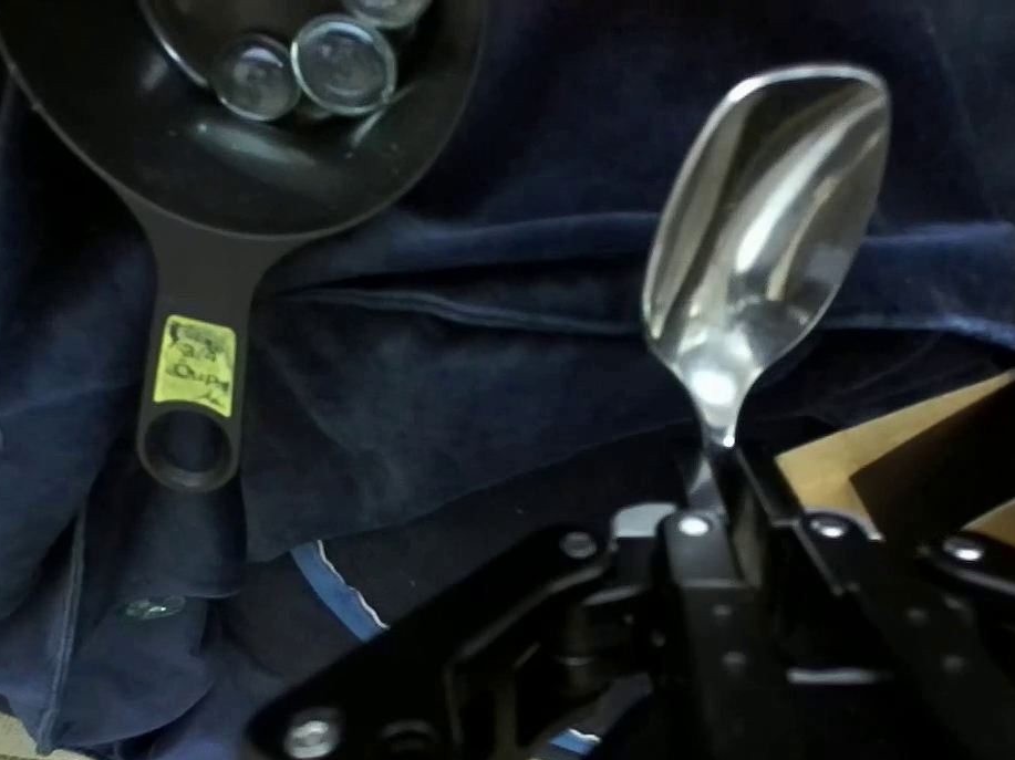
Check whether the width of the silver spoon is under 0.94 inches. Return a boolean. false
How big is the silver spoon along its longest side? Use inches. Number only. 2.5
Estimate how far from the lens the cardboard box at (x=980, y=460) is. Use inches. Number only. 7.3
